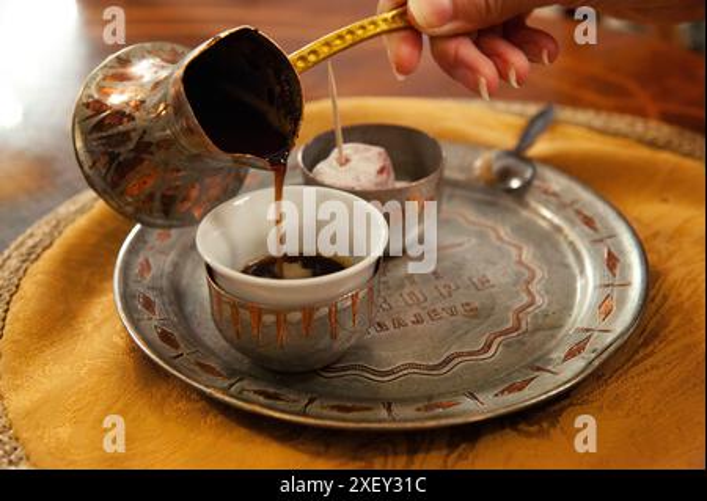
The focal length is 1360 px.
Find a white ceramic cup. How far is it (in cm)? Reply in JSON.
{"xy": [250, 245], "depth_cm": 50.5}
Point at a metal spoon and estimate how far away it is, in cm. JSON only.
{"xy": [516, 159], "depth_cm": 61.1}
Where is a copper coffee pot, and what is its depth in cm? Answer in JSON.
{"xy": [195, 118], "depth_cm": 45.6}
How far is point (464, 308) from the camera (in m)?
0.524
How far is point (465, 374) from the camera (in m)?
0.490
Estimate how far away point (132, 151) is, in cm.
48.4
